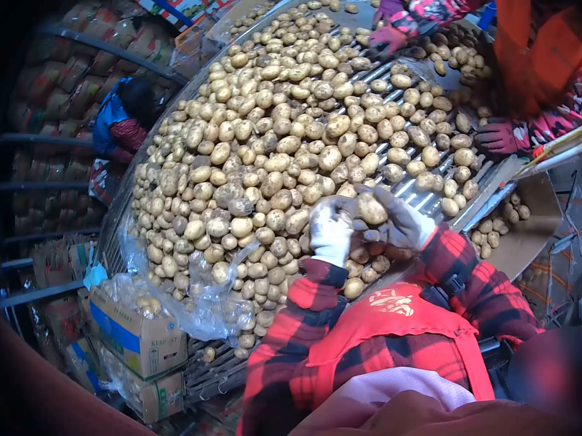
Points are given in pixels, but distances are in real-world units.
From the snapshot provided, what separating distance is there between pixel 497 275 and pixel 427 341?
0.706 ft

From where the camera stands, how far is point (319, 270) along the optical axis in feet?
1.184

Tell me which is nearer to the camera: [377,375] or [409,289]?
[377,375]

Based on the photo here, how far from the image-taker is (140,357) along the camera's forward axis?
51.5cm

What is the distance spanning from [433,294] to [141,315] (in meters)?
0.847

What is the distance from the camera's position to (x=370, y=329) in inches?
9.46

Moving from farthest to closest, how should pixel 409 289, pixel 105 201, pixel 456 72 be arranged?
pixel 105 201
pixel 456 72
pixel 409 289

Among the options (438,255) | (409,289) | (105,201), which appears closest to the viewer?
(438,255)

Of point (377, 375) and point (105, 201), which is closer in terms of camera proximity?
point (377, 375)

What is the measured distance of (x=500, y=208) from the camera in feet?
1.871

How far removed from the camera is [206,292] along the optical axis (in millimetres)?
557

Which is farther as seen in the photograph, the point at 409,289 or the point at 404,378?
the point at 409,289

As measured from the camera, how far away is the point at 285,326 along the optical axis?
0.362 m

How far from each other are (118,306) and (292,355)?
0.721 m

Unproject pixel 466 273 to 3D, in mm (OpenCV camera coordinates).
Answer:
(300, 95, 287)

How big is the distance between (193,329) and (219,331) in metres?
0.115

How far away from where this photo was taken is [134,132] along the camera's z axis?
104.8cm

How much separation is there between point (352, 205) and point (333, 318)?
232 mm

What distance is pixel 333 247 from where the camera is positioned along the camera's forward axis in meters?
0.376

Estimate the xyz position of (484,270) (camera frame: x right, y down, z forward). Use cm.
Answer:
(32.7, 8.9, 26.5)

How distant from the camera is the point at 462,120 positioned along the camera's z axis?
430mm

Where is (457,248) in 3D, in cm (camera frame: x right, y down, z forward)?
(28.4, 5.1, 30.3)

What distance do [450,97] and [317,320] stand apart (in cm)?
67.0
